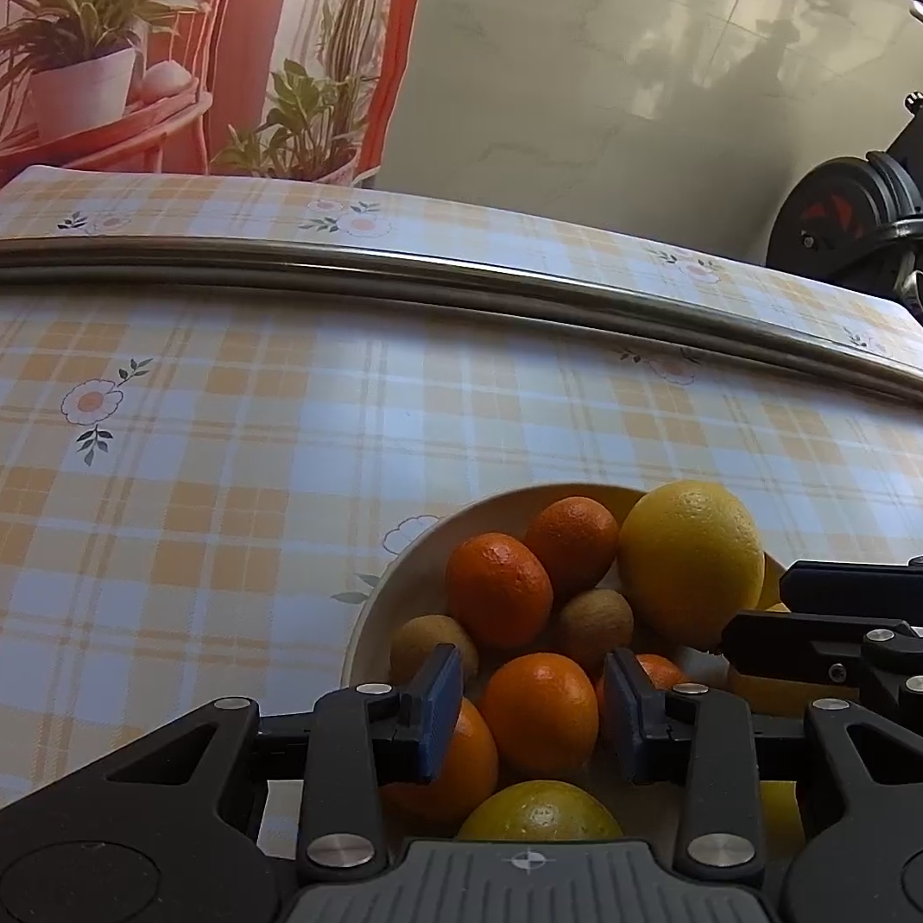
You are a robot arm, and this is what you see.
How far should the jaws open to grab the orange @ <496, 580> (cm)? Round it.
4

